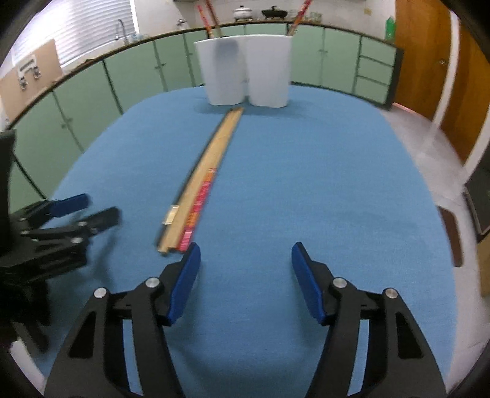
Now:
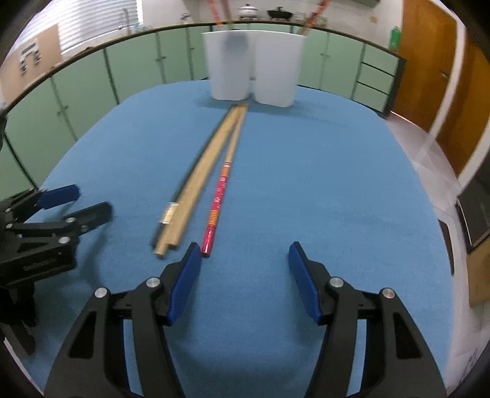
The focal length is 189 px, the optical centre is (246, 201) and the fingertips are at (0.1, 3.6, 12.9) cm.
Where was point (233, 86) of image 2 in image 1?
[228, 91]
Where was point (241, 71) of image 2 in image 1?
[234, 76]
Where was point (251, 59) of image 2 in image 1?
[243, 63]
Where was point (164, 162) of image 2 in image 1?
[165, 168]
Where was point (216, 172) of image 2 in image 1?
[213, 175]
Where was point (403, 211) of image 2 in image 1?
[402, 204]
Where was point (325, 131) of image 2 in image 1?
[319, 128]
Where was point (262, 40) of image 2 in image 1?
[251, 44]
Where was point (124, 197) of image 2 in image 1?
[129, 202]
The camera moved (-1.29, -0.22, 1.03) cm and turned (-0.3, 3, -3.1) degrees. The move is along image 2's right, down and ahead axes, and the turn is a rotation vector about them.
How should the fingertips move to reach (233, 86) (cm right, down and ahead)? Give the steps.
Match in image 1: (228, 91)
Lens distortion: too large to triangulate
Estimated depth ~ 26.3 cm
Right of the camera ~ -2.1 cm
Down from the camera ~ -18.4 cm
Offset = (right, down, depth) - fingertips = (-2.1, -18.4, 26.3) - (0.1, 3.6, 12.9) = (-2.2, -22.0, 13.4) cm
Between the fingers? no
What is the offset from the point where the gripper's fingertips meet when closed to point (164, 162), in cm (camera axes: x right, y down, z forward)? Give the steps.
Match in image 1: (165, 168)
Lens distortion: small
With the camera's turn undone = (165, 168) rotated by (0.3, -3, 3.1) degrees = (155, 161)
Disparity in x = 155 - 164 = -9 px, too small to triangulate
Estimated depth ~ 18.5 cm
Right of the camera ~ -8.7 cm
Down from the camera ~ -4.1 cm
Offset = (right, down, depth) - fingertips = (-8.7, -4.1, 18.5) - (0.1, 3.6, 12.9) = (-8.8, -7.7, 5.6) cm
Between the fingers? no
